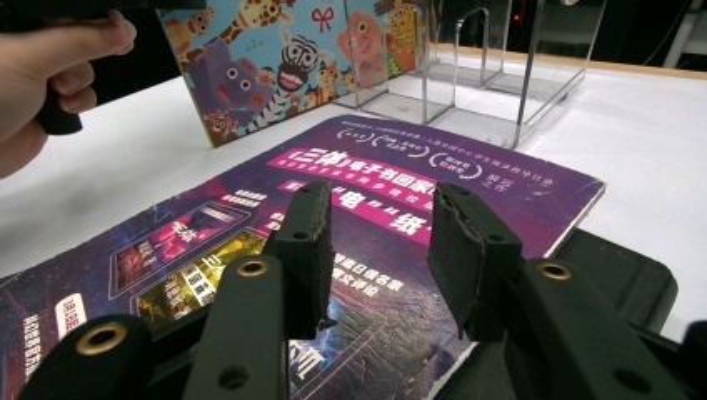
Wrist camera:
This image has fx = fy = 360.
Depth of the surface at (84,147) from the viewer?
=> 38.0 centimeters
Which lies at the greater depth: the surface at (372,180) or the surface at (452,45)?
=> The surface at (452,45)
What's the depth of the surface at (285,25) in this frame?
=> 32.8 centimeters
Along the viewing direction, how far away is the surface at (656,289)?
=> 13.0 centimeters
